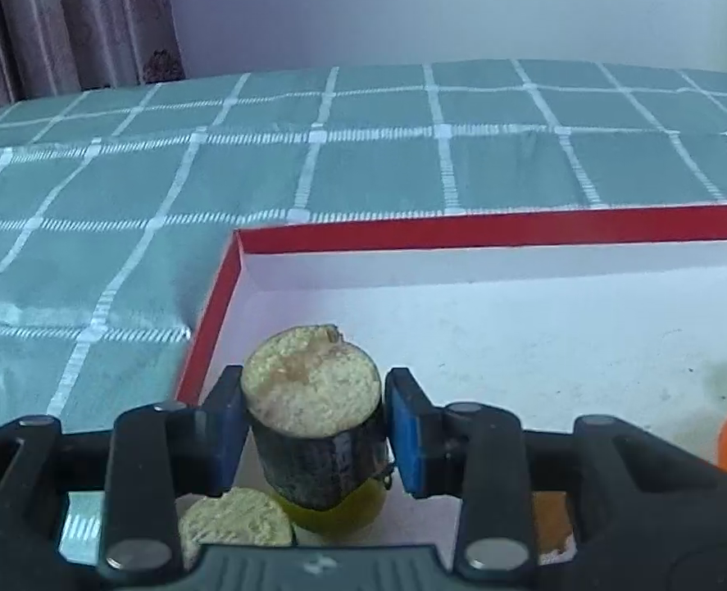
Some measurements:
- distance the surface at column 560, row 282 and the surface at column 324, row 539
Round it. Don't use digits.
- seventeen centimetres
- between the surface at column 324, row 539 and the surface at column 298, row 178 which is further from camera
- the surface at column 298, row 178
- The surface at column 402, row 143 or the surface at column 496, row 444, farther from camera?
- the surface at column 402, row 143
